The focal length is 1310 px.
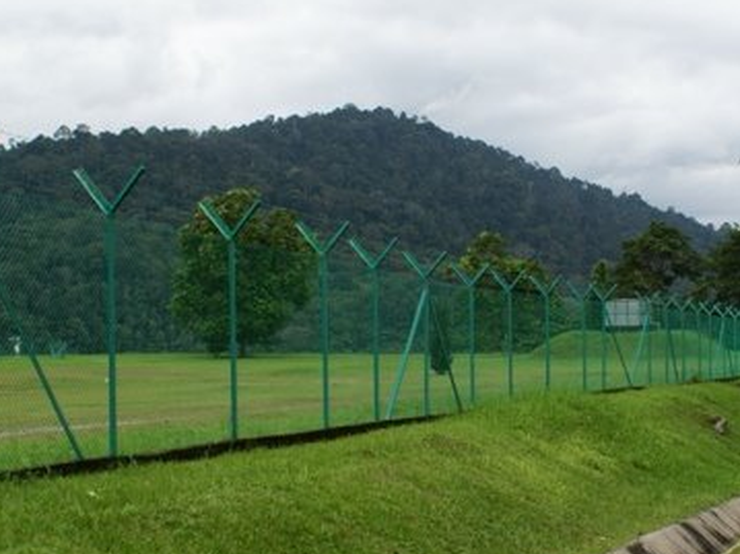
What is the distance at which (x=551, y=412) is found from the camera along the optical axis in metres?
20.3

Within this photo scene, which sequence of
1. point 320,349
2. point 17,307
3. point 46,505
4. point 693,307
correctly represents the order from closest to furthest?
point 46,505 < point 17,307 < point 320,349 < point 693,307

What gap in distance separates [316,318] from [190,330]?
2.51 meters

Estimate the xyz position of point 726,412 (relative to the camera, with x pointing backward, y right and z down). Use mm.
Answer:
(-31035, 8578, 3274)

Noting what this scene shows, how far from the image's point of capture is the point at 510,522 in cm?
1312

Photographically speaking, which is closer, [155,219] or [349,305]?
[155,219]

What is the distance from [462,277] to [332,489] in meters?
10.3

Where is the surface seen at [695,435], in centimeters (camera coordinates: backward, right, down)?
(-2583, 651, 318)

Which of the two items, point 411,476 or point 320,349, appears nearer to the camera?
point 411,476

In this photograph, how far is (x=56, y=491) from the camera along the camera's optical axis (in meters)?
9.67

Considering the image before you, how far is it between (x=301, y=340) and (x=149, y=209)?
8.73 feet

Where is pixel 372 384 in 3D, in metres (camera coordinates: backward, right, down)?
(-17.07, 0.03, 1.40)

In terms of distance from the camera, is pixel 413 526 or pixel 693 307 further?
pixel 693 307

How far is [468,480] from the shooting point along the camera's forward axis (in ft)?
45.7

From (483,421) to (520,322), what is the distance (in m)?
5.85

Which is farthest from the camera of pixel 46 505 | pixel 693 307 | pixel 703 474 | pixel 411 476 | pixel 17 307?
pixel 693 307

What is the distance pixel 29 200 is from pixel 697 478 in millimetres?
13198

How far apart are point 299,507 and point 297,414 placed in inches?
203

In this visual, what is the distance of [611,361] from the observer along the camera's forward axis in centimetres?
3048

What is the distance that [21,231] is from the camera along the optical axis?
11152 mm

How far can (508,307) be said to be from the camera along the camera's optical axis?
22.7m

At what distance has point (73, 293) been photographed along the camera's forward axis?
11.8 meters

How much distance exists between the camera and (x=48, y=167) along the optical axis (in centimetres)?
5460
